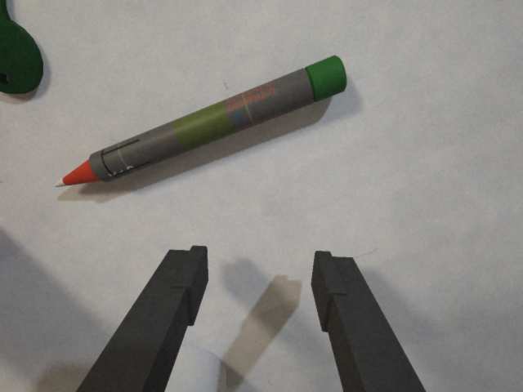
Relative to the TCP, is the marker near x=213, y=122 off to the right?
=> no
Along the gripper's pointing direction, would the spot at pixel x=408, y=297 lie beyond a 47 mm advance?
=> no
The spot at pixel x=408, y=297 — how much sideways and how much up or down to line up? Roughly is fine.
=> 82 mm to the right, 35 mm down
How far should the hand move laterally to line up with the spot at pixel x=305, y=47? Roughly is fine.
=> 17 mm to the right
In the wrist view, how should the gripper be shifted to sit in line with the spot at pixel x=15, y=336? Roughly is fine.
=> 149 mm to the left, 67 mm down
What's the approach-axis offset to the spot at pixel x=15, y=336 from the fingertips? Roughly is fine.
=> about 19 mm
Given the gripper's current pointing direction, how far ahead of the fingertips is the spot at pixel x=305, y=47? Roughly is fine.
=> about 18 mm
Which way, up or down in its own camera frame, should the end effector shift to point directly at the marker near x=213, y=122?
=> up
